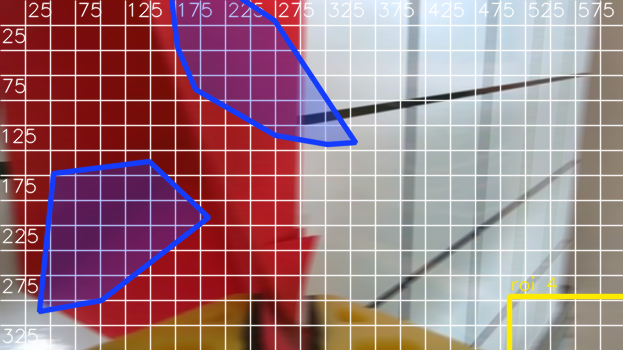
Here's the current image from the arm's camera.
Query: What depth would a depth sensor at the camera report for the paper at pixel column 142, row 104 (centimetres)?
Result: 11.5
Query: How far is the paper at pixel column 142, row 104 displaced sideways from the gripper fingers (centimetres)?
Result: left 3.8
